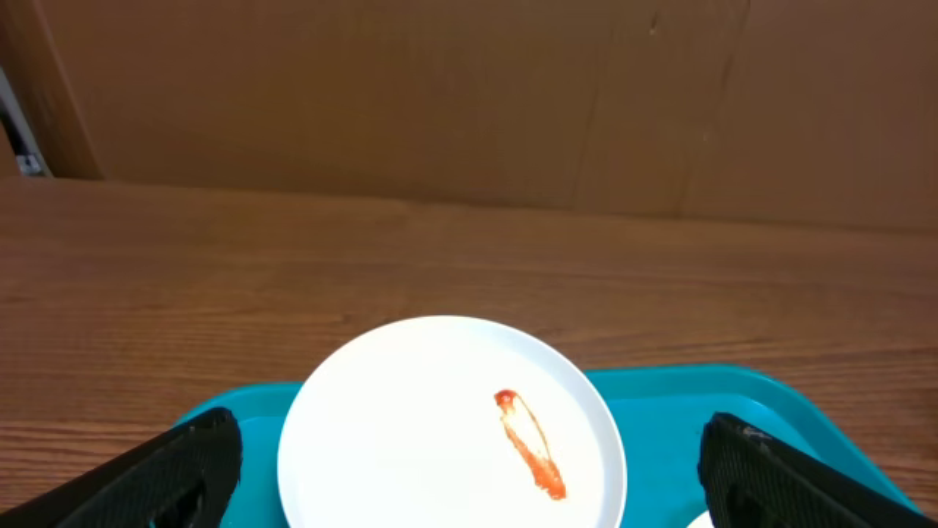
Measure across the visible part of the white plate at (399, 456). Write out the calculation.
Real span ≈ 18.8 cm
Edge pixels: (285, 422), (613, 422)
Span in the image = 613 − 285 = 328 px
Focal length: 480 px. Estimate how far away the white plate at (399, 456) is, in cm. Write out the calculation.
Depth = focal length × real span / span in the image = 480 × 18.8 / 328 = 27.5 cm
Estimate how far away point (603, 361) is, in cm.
37.6
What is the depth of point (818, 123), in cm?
57.5
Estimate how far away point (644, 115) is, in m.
0.566
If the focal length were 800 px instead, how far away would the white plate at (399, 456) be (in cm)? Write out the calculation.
Depth = focal length × real span / span in the image = 800 × 18.8 / 328 = 45.9 cm
